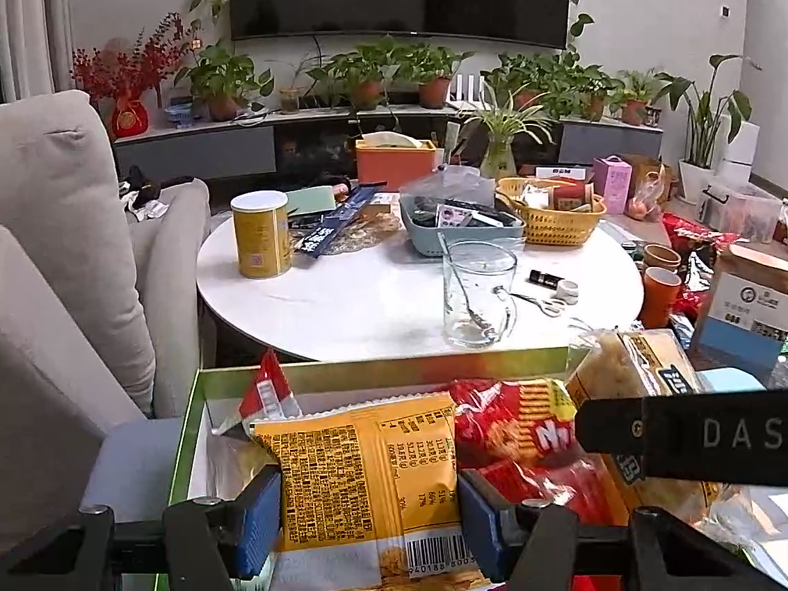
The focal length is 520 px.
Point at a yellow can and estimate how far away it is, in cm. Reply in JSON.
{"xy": [261, 233], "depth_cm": 73.9}
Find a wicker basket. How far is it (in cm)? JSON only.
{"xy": [551, 215], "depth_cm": 82.2}
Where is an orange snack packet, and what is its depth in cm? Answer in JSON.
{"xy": [360, 483], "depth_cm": 13.8}
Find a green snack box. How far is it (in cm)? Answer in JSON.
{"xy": [186, 441], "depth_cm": 27.6}
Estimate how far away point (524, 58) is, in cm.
213.8
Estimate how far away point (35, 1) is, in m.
1.348
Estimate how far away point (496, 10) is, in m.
1.991
